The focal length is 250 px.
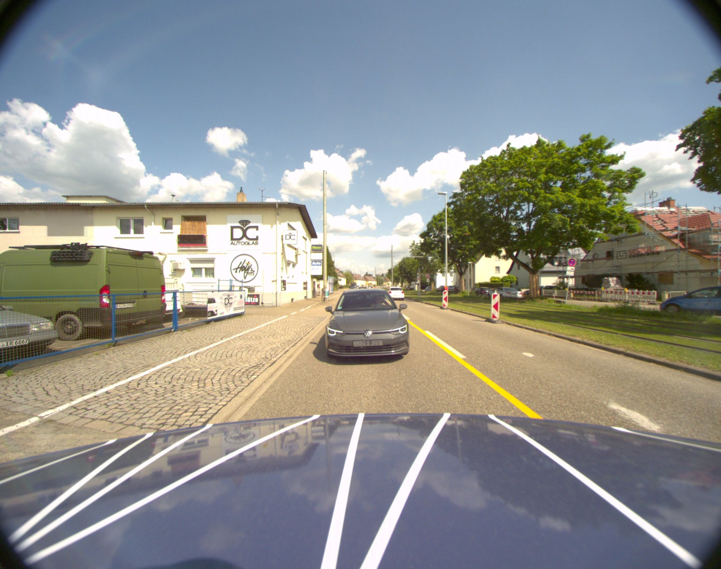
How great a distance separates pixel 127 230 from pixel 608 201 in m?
36.6

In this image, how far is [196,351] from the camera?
6387mm

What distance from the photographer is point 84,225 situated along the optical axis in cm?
1792

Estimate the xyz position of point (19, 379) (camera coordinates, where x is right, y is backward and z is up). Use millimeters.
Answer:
(-5940, -4397, -1608)

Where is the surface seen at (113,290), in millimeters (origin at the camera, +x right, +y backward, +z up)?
(-6804, -6949, -94)

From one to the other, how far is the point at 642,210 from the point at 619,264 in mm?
6418

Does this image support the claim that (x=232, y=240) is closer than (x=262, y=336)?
No

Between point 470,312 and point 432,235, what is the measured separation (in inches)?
1088

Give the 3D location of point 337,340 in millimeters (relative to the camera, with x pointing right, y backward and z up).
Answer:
(-461, -4756, -992)

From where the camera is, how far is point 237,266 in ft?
58.7

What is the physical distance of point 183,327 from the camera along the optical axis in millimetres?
9771

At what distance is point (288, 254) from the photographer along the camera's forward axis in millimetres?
19816

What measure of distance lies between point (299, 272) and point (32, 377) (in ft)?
61.2

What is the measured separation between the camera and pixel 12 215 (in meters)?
17.9

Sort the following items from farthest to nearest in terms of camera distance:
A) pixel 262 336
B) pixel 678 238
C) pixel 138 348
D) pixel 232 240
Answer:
pixel 678 238 > pixel 232 240 > pixel 262 336 > pixel 138 348

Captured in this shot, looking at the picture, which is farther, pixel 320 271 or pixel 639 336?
pixel 320 271

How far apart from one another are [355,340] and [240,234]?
16299mm

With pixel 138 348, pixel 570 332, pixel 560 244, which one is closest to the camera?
pixel 138 348

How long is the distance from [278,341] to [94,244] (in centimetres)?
2002

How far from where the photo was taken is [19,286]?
263 inches

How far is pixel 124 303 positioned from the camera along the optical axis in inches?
284

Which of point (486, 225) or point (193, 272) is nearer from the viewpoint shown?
point (193, 272)

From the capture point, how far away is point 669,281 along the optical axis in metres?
24.2
